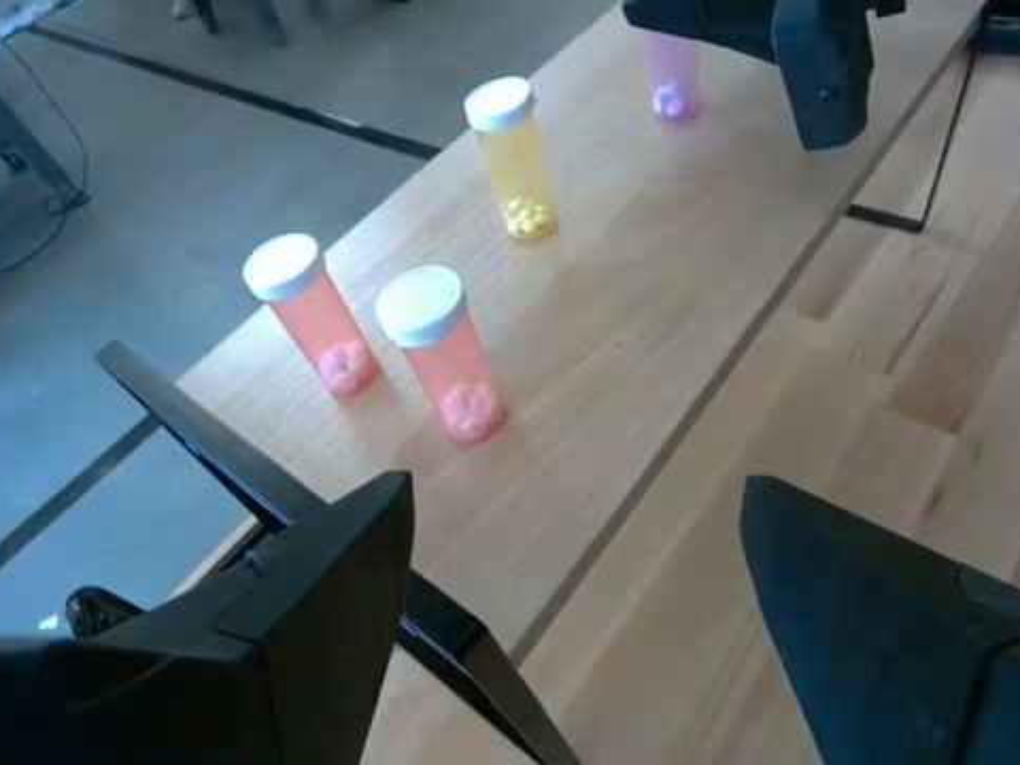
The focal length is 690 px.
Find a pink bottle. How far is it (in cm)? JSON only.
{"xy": [285, 275], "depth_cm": 22.1}
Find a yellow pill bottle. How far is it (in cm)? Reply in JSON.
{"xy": [498, 105], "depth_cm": 26.5}
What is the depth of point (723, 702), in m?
0.31
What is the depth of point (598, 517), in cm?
21.1
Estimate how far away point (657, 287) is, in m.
0.27
